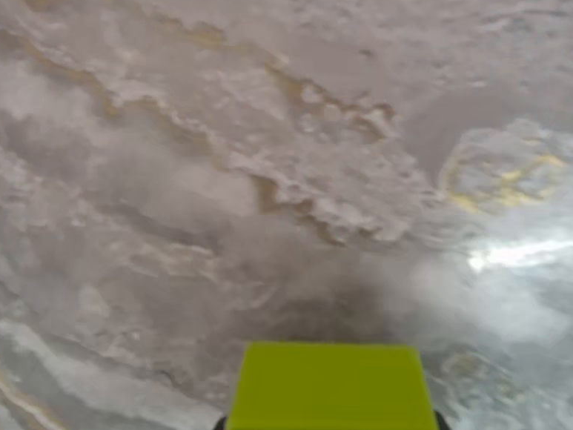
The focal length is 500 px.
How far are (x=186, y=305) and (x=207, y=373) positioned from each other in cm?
1.5

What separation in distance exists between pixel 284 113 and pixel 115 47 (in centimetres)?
3.2

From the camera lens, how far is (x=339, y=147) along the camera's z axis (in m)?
0.091

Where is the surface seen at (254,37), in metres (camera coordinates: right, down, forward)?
(-0.005, -0.029, 0.086)

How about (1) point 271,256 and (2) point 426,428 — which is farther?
(1) point 271,256

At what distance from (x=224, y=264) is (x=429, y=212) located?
41mm

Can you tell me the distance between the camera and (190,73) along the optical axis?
89 millimetres

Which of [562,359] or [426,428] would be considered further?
[562,359]

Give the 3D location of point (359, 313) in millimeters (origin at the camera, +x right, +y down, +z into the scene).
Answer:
(15, 18, 103)

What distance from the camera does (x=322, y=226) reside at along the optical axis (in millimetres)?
97

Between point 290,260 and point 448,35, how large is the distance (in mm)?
50

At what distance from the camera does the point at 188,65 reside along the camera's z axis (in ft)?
0.291

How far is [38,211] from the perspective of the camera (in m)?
0.102

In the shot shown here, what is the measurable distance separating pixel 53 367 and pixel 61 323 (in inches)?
0.42

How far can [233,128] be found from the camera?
0.302 feet

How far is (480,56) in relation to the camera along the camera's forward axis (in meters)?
0.082

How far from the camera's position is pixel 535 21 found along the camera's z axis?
79 millimetres

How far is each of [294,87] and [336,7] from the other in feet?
0.049

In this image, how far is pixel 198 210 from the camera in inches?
3.89

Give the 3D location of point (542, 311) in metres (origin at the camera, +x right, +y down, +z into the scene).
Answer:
(0.052, 0.018, 0.099)
